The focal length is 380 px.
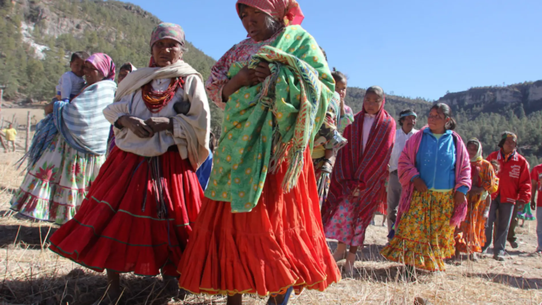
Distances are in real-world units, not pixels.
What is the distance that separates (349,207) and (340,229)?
29 cm

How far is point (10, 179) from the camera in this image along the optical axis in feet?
27.6

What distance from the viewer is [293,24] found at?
278cm

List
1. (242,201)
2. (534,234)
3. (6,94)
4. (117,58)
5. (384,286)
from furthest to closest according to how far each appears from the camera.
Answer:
(117,58) > (6,94) > (534,234) > (384,286) > (242,201)

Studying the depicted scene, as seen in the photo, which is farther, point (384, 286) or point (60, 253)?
point (384, 286)

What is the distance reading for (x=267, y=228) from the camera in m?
2.36

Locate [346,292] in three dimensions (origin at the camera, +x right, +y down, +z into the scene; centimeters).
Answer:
(67, 124, 339)

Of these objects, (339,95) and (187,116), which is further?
(339,95)

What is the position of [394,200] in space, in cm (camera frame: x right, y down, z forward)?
(222, 85, 685)

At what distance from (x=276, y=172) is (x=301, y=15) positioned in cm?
118

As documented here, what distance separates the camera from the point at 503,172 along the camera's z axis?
7785 millimetres

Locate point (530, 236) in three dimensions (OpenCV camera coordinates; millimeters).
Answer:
(6831, 2214, 10055)

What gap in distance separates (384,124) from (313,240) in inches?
106

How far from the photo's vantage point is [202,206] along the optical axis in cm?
258

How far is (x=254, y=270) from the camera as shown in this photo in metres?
2.26

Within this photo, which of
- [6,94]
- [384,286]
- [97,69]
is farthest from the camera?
[6,94]

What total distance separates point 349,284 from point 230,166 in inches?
80.8

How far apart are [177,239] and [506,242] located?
9.03m

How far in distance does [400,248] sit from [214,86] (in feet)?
10.8

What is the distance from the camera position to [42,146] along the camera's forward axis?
16.0ft

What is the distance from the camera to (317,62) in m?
2.52

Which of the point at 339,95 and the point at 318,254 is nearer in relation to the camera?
the point at 318,254

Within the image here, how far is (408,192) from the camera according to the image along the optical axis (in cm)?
495
